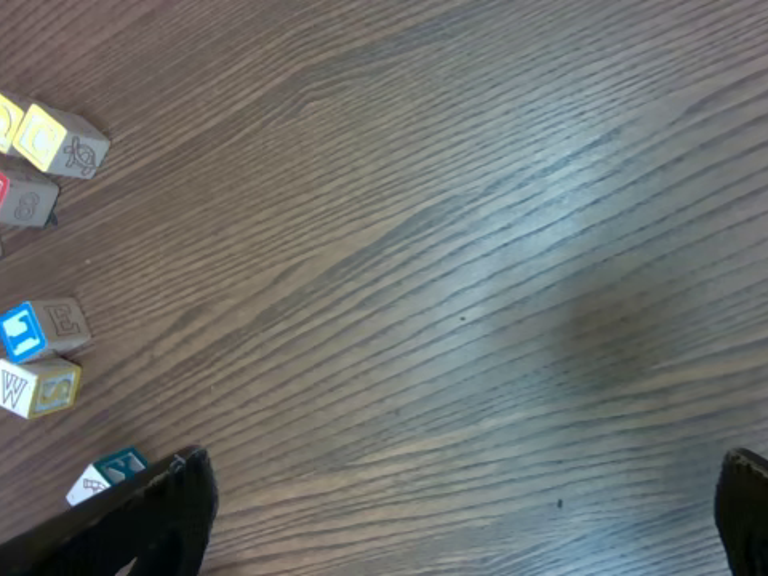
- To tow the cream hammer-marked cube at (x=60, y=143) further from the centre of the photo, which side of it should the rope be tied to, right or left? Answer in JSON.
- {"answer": "left"}
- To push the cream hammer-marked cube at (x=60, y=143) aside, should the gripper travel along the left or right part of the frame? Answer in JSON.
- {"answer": "left"}
